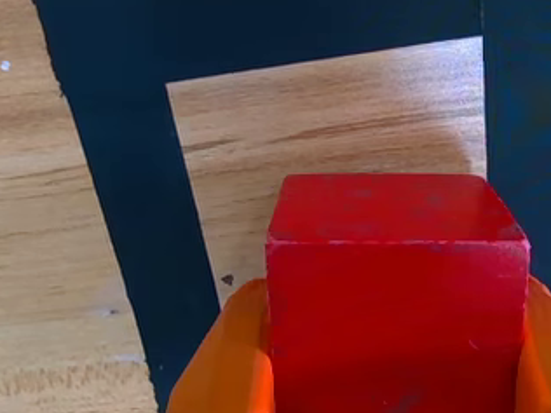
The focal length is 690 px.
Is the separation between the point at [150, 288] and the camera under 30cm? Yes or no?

yes

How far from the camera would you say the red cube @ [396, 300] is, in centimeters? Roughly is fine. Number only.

11

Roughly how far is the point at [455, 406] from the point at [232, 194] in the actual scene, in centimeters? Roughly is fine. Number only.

6

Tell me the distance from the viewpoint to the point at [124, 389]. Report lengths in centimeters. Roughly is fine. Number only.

17

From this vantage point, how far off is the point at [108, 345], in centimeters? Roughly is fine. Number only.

16

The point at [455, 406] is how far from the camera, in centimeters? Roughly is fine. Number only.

11

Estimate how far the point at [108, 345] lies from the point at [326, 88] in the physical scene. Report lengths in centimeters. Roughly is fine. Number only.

8

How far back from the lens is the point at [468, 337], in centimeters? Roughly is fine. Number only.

11

